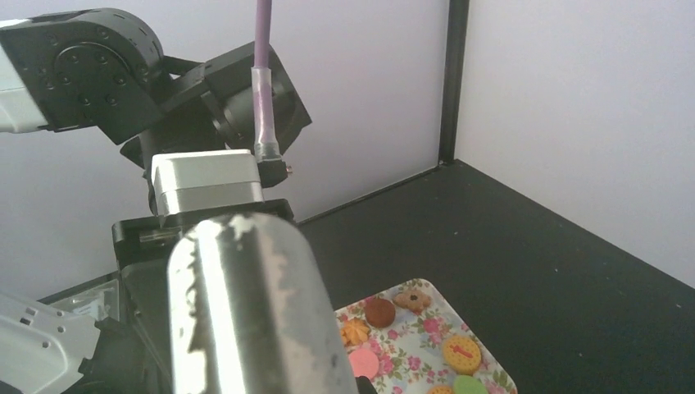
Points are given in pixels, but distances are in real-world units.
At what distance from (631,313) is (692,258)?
0.14 m

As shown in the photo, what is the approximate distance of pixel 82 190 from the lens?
568 millimetres

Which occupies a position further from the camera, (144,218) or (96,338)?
(96,338)

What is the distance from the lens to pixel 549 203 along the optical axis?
0.72m

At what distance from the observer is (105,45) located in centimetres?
19.2

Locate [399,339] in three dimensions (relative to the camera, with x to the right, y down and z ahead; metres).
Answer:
(0.078, 0.197, 0.495)

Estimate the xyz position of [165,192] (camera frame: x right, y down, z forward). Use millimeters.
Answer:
(-73, -2, 145)

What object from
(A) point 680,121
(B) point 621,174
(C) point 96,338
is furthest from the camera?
(B) point 621,174

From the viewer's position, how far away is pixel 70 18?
192 mm

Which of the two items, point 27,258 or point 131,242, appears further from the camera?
point 27,258

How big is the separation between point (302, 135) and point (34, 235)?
1.571 feet

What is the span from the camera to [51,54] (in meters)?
0.19

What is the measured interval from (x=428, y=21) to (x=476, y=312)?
0.57m

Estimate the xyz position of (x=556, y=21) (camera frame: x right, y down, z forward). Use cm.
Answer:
(35.1, -29.1, 58.0)

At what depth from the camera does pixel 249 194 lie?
0.16 meters

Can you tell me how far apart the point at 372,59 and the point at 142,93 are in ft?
1.89

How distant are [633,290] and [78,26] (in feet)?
2.32

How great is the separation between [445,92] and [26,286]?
0.91m

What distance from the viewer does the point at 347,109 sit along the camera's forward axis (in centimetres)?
73.7

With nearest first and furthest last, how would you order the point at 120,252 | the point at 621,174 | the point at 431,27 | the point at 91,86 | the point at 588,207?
the point at 120,252, the point at 91,86, the point at 621,174, the point at 588,207, the point at 431,27

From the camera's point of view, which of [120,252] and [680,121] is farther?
[680,121]

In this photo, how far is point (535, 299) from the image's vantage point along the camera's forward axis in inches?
20.91

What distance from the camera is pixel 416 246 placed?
0.65 metres
